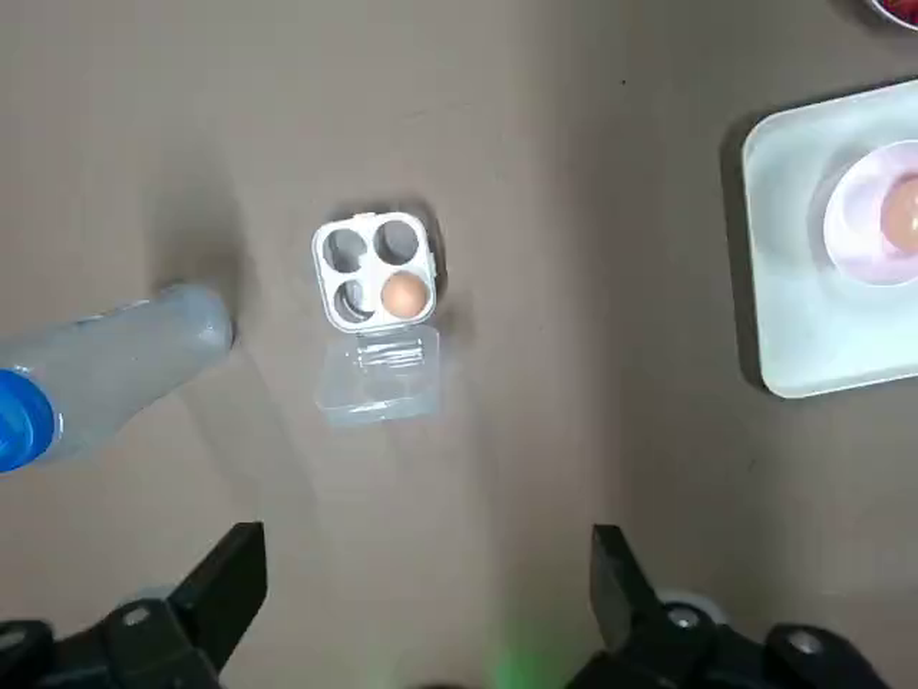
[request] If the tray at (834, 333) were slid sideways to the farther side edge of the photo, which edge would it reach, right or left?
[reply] left
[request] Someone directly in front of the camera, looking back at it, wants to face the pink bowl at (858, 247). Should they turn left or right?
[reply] left
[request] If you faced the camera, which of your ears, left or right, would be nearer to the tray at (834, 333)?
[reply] left
